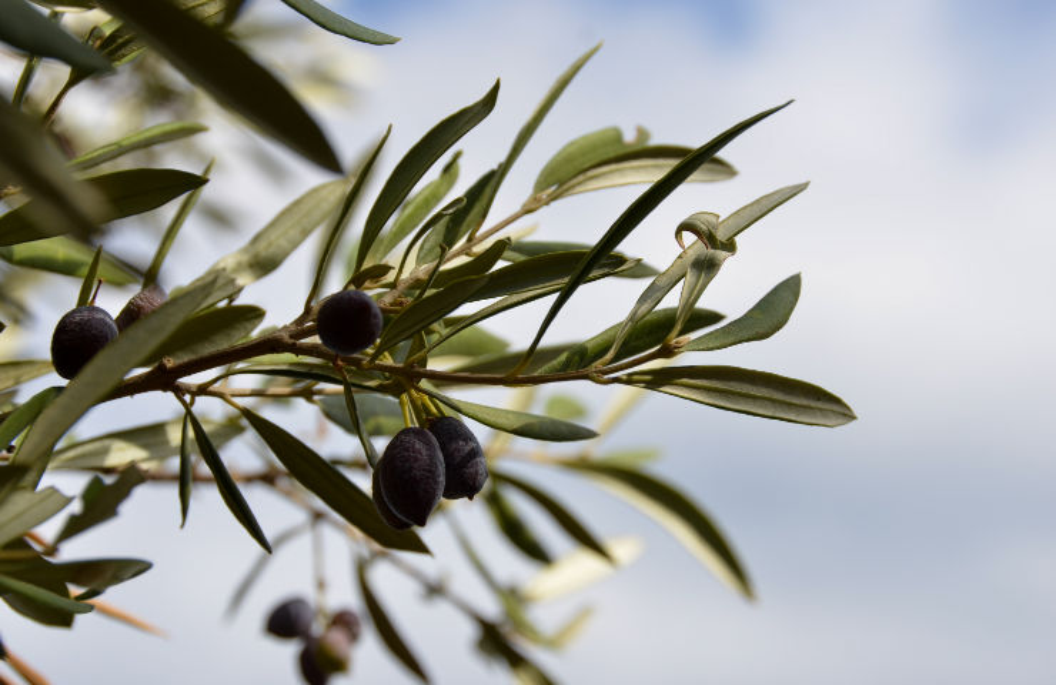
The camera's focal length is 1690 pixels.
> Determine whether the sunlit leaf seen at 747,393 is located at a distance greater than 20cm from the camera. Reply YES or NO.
YES
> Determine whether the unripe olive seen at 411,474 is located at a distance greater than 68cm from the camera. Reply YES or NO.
NO
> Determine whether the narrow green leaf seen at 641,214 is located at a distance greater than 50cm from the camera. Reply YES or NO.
NO
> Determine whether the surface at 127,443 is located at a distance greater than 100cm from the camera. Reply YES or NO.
NO
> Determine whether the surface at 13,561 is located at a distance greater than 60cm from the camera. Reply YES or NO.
NO
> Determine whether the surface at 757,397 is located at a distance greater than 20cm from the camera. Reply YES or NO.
YES
